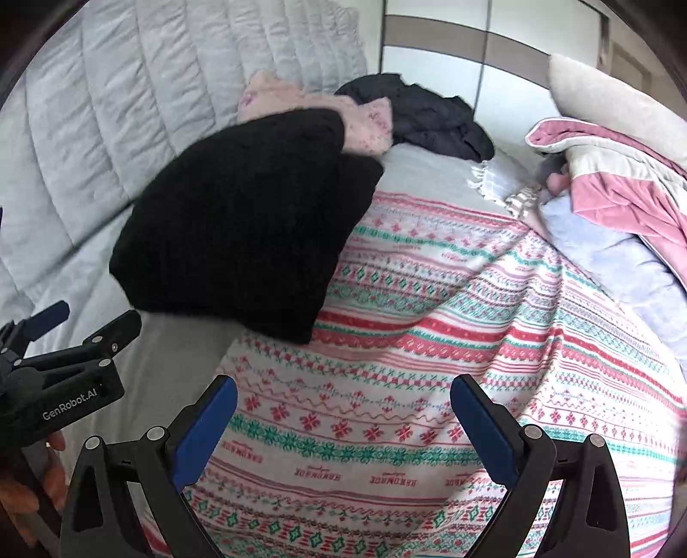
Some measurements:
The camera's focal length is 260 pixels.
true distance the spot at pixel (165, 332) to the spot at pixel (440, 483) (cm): 30.3
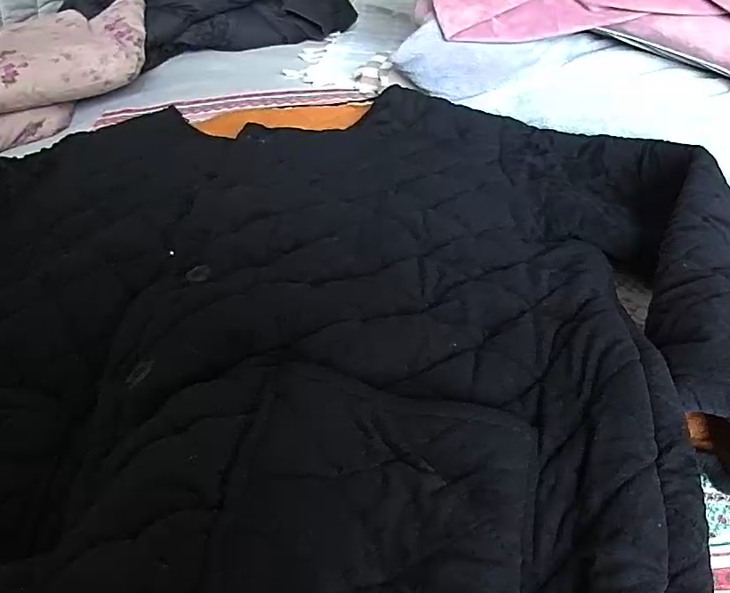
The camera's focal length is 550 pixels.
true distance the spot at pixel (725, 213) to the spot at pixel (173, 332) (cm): 41.2
